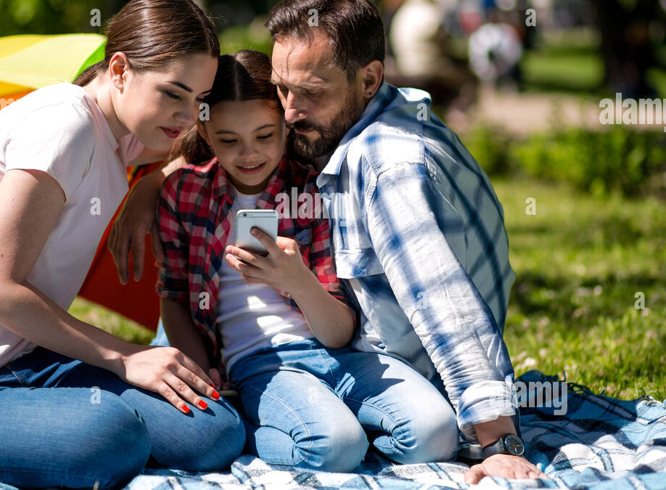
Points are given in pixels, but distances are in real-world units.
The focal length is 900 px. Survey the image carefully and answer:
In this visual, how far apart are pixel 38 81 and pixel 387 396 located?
1876mm

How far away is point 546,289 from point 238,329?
297 centimetres

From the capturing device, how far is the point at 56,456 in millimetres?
2734

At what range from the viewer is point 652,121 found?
13399 millimetres

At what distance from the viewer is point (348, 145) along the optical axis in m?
3.12

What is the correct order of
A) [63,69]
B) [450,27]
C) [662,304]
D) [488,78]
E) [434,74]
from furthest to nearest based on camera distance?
[450,27] → [488,78] → [434,74] → [662,304] → [63,69]

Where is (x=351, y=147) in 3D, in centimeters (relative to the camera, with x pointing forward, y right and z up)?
(311, 6, 34)

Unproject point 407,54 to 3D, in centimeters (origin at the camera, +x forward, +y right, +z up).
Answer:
(1435, 118, 304)

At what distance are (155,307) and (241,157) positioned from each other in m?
1.13

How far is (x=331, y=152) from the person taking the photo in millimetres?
3292

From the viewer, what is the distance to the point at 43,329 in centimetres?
283

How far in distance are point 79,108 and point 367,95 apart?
1019mm

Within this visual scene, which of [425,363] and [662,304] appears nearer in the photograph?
[425,363]

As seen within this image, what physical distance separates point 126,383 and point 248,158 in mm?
882

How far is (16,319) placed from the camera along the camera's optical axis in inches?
110

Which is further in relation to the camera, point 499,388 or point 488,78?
point 488,78

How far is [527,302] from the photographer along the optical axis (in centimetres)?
548

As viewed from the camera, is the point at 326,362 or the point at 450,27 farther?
the point at 450,27

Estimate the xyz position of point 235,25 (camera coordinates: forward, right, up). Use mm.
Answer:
(41743, -4549, 10210)

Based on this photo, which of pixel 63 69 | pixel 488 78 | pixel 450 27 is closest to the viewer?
pixel 63 69

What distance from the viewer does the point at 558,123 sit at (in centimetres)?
984

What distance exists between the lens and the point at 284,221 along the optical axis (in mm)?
3288

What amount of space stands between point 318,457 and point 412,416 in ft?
1.12
